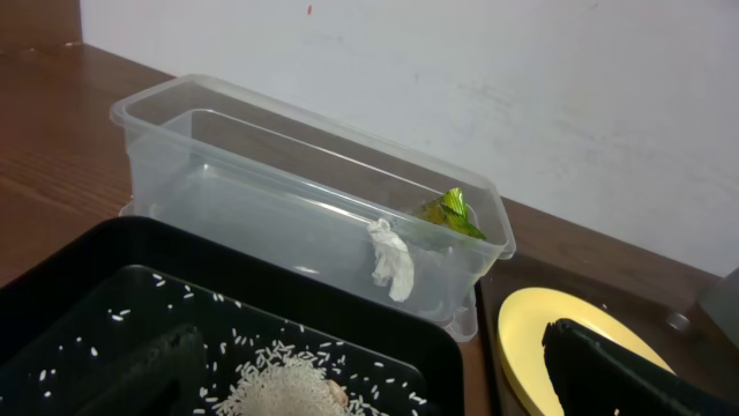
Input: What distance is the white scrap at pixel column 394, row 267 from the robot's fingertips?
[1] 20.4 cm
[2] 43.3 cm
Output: [1] 20.4 cm
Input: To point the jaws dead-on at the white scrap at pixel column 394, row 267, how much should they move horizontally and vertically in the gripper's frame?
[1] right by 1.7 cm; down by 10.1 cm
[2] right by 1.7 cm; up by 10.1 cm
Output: [1] right by 1.7 cm; down by 10.1 cm
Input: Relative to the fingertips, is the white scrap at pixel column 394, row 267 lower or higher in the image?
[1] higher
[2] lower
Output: [1] higher
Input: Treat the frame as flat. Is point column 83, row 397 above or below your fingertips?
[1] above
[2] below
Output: [2] below
